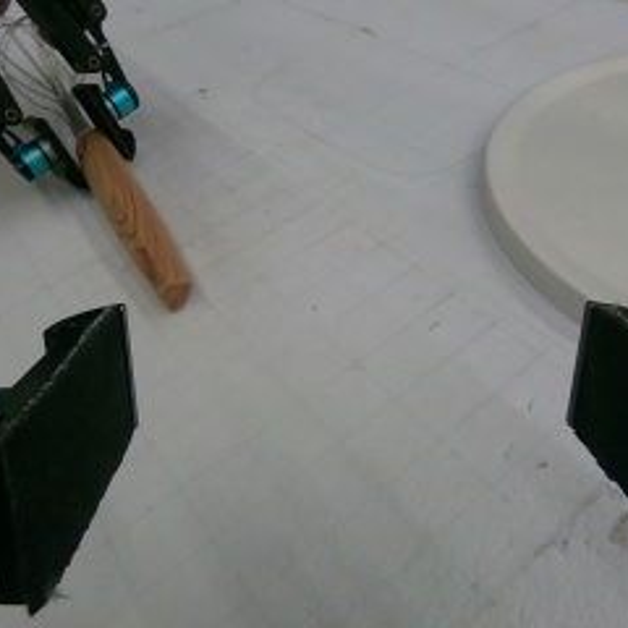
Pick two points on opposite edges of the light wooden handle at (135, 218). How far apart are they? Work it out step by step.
Physical size ≈ 1.9 cm
Edges: (115, 231), (153, 208)
Size in the image = √((153 - 115)² + (231 - 208)²) = 44 px
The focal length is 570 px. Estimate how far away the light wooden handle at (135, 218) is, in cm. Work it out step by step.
Distance = focal length · physical size / size in the image = 570 · 1.9 / 44 = 24.6 cm
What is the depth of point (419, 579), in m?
0.14
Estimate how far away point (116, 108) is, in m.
0.28
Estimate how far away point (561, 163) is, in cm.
23.2
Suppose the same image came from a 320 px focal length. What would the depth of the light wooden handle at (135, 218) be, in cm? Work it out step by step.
Distance = focal length · physical size / size in the image = 320 · 1.9 / 44 = 13.8 cm
